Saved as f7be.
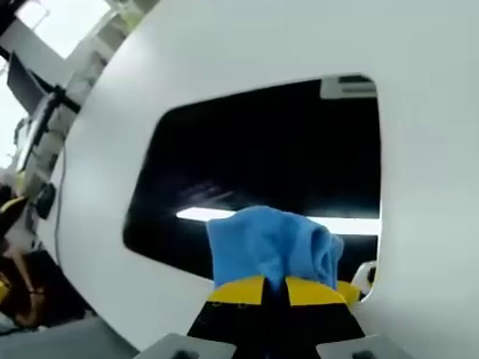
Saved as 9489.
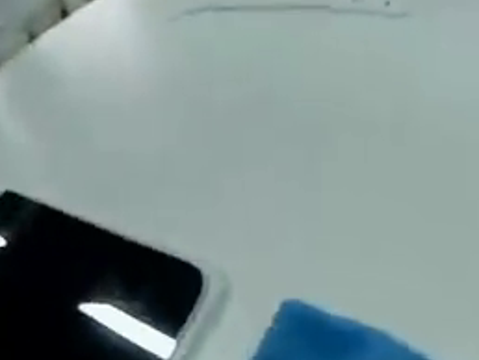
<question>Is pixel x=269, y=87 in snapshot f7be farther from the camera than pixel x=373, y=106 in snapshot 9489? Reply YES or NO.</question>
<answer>NO.</answer>
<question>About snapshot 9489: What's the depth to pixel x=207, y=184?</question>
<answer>22.1 cm.</answer>
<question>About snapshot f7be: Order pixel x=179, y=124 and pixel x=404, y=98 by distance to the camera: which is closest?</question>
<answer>Pixel x=404, y=98.</answer>
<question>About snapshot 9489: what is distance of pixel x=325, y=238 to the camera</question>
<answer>17.3 cm.</answer>
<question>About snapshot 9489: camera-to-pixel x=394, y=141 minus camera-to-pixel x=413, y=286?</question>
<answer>6.8 cm.</answer>
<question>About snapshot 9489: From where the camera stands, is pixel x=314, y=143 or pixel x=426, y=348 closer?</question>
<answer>Pixel x=426, y=348.</answer>
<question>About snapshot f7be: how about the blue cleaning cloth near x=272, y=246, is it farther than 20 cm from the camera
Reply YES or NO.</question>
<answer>NO.</answer>
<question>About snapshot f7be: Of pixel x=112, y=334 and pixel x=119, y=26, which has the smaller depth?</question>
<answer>Pixel x=112, y=334.</answer>
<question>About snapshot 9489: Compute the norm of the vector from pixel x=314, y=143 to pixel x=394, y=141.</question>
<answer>4.6 cm.</answer>
